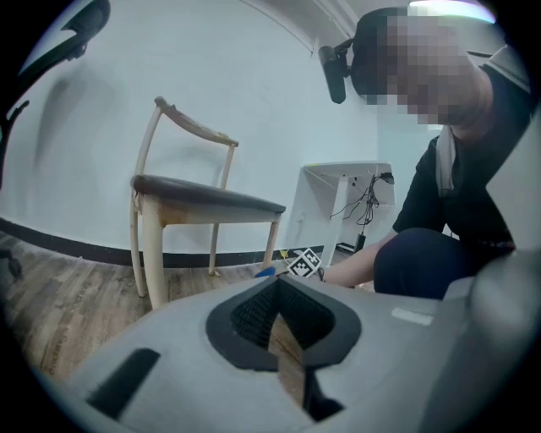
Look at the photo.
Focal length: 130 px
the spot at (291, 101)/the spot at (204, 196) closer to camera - the spot at (204, 196)
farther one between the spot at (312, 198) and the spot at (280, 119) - the spot at (312, 198)
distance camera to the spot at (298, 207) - 1025 mm
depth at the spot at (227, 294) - 75 mm
